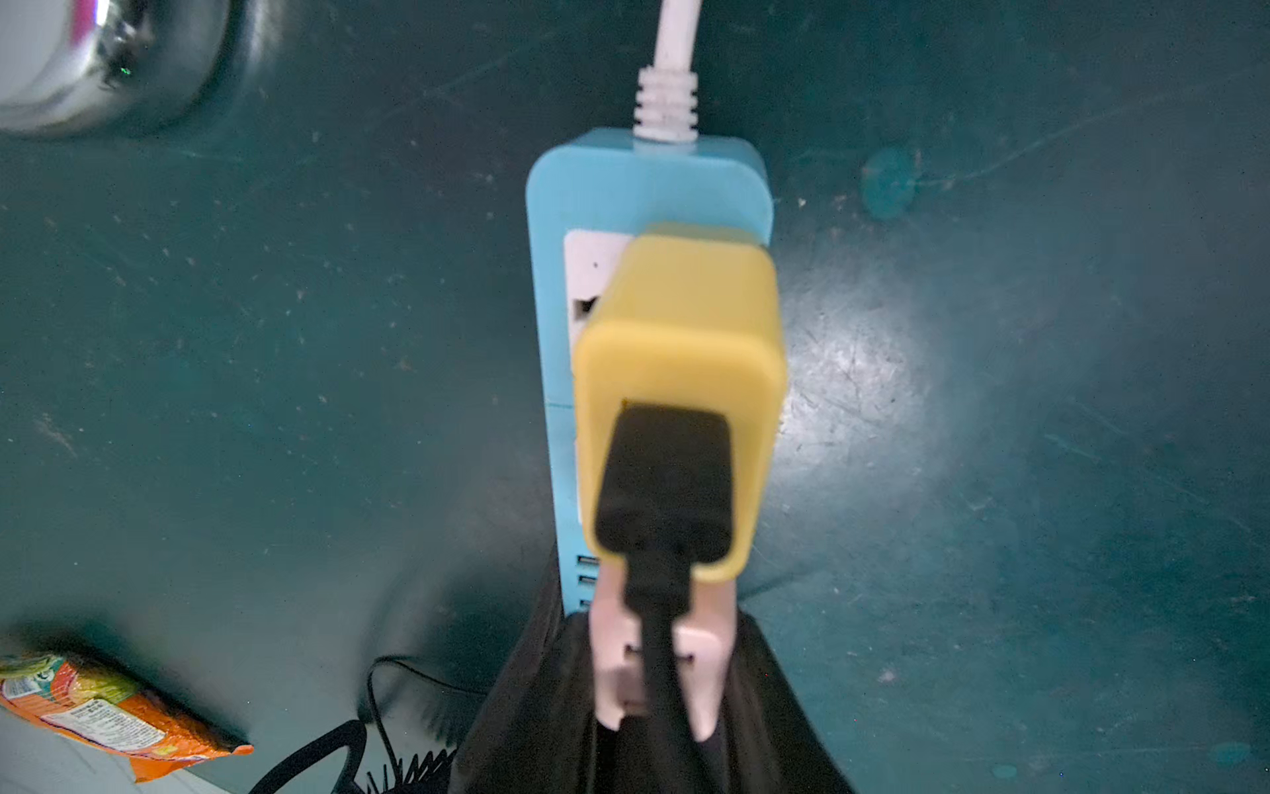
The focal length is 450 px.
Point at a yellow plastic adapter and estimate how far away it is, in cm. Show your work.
Position in the image: (681, 343)
Edges: (574, 373), (778, 419)
Apparent span = √((778 - 574)² + (419 - 373)²) = 209 px
Actual span ≈ 2.9 cm
Distance from the camera = focal length × actual span / apparent span = 450 × 2.9 / 209 = 6.2 cm
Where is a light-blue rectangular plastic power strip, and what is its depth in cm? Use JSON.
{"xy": [606, 183], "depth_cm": 8.2}
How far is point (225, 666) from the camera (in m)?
0.305
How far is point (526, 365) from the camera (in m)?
0.149
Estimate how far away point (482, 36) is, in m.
0.106
